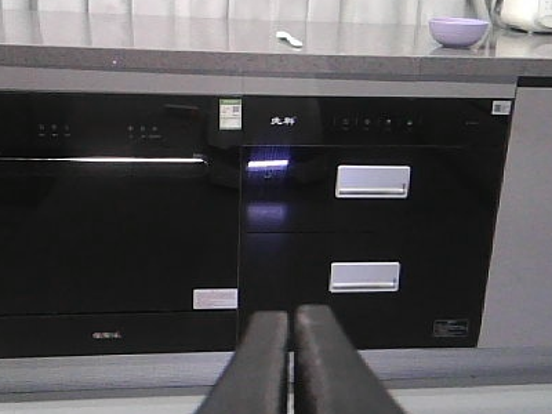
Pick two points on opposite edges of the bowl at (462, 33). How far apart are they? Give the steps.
Real span ≈ 12.4 cm
Edge pixels: (429, 33), (487, 33)
Apparent span = 487 − 429 = 58 px
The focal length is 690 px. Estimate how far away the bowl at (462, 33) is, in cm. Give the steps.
Distance = focal length × real span ÷ apparent span = 690 × 12.4 ÷ 58 = 147.5 cm
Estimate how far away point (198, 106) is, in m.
1.416
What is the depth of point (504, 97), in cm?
148.0
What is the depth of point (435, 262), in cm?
160.2
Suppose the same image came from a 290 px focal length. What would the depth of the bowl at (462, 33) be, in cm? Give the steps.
Distance = focal length × real span ÷ apparent span = 290 × 12.4 ÷ 58 = 62.0 cm
